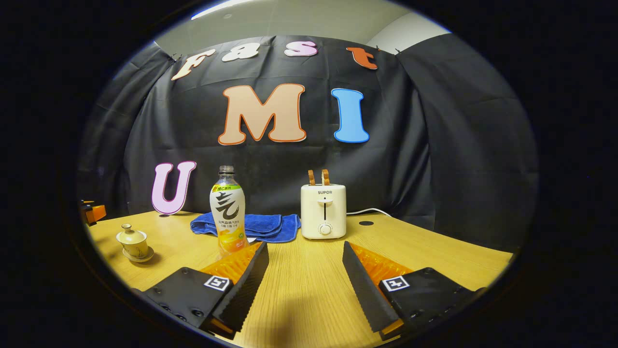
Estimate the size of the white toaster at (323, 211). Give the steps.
Physical size ≈ 12.6 cm
Opposite edges: (301, 211), (346, 211)
Apparent size = 346 - 301 = 45 px
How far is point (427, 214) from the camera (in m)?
0.653
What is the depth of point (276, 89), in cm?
62.5
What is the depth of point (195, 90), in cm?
57.9
